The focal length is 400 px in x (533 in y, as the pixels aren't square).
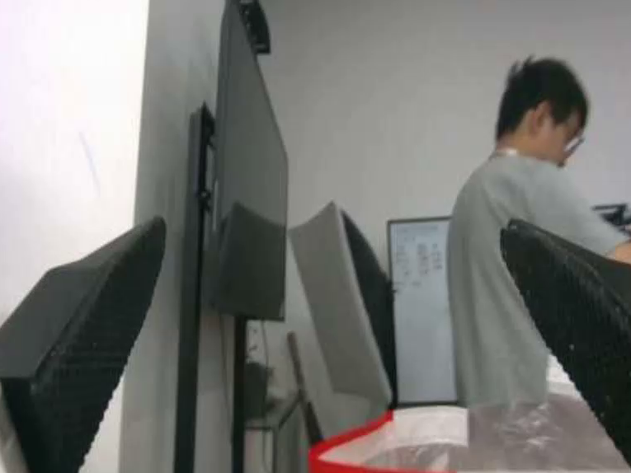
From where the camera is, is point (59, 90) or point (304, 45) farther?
point (304, 45)

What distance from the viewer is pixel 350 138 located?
3009 mm

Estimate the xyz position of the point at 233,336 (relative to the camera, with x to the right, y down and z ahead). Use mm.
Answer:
(-307, 284, 1500)

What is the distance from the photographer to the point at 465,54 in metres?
2.958

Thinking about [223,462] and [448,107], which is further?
[448,107]

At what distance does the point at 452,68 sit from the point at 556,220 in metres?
2.275

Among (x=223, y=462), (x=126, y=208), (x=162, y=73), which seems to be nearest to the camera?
(x=126, y=208)

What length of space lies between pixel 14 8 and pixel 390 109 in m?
2.408

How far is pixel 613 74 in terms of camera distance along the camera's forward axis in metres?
2.770

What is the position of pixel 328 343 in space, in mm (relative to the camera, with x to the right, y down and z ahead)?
(65, 396, 1982)

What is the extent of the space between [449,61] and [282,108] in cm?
127.9

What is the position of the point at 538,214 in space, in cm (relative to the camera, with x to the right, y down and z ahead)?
(50.6, -3.7, 92.4)

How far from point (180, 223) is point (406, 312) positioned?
5.898 ft

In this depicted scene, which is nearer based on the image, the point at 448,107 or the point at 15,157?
the point at 15,157

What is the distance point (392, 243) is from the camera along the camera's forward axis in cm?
264.4

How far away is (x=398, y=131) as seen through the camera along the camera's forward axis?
2952 millimetres

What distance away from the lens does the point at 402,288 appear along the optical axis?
8.580 feet

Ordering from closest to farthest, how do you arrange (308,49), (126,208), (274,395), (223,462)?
(126,208) < (223,462) < (274,395) < (308,49)

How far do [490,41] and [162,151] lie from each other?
269.5 centimetres

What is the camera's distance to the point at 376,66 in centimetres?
306.3

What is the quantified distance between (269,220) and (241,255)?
0.372 metres

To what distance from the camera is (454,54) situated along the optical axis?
2.973 metres

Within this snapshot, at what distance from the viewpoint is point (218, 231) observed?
83.1cm
